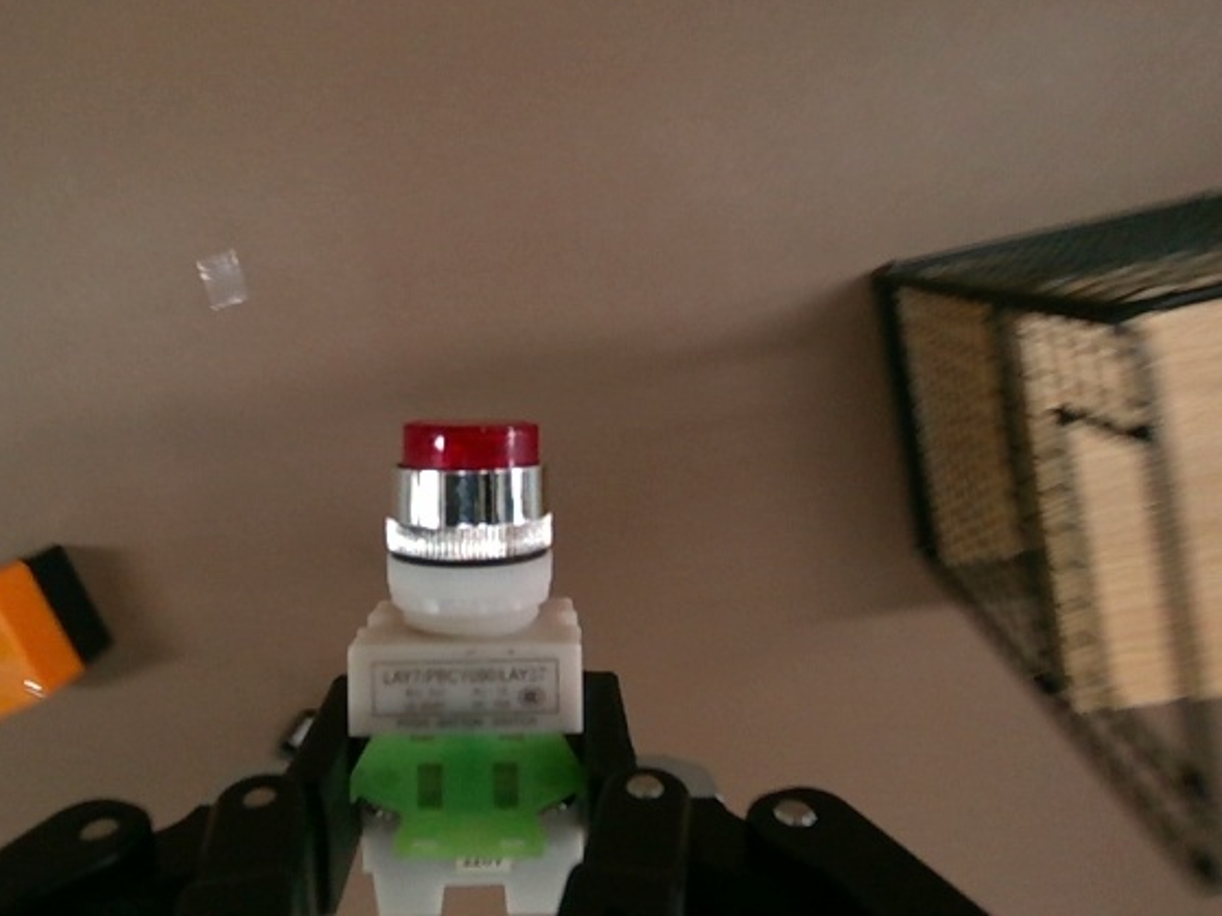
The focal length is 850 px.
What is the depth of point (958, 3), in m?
0.400
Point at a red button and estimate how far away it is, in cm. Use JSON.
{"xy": [431, 444], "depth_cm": 14.2}
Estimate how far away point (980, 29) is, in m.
0.400
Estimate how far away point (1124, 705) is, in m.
0.293
